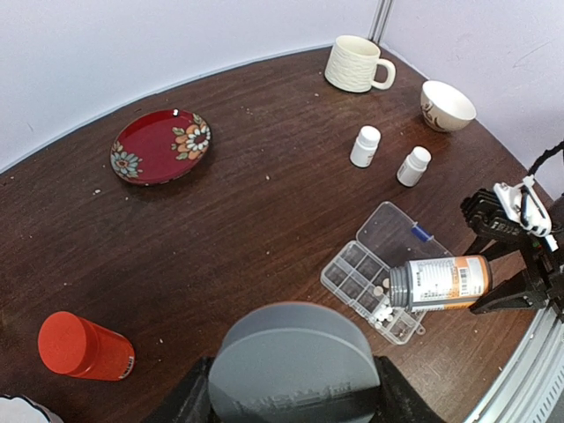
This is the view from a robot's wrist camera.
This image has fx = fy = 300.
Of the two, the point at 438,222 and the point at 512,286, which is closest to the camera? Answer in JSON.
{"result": "point at 512,286"}
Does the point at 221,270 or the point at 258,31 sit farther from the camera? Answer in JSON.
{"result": "point at 258,31"}
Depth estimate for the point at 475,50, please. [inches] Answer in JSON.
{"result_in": 21.0}
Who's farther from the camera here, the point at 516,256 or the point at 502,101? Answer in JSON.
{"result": "point at 502,101"}
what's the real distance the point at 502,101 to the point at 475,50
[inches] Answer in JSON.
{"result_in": 5.5}
